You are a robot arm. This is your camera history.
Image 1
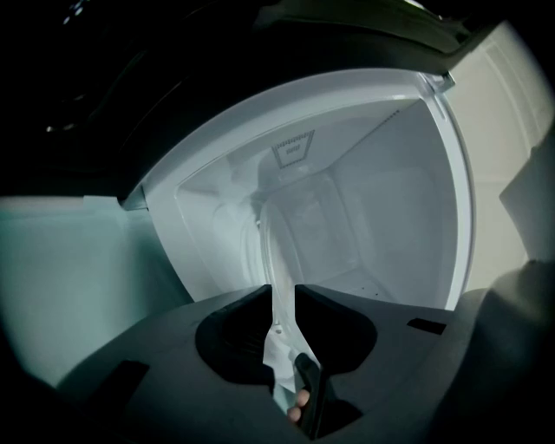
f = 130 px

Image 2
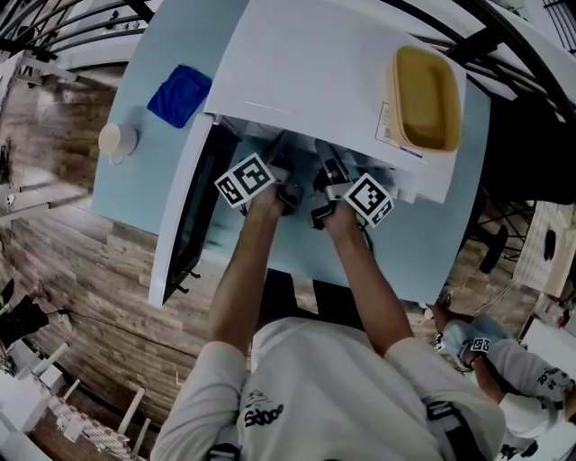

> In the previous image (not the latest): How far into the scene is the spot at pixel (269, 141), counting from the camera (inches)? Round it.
About 3 in.
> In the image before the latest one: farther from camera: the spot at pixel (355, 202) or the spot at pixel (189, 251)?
The spot at pixel (355, 202).
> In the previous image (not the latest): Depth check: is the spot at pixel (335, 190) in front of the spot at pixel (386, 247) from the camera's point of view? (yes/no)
No.
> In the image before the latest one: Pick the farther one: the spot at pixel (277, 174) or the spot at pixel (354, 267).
The spot at pixel (354, 267).
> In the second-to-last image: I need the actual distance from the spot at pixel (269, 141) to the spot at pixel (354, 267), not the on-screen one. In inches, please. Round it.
About 14 in.
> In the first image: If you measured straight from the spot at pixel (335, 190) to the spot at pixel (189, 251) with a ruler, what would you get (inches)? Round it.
About 12 in.
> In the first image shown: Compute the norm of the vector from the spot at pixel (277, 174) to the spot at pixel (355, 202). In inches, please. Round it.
About 7 in.
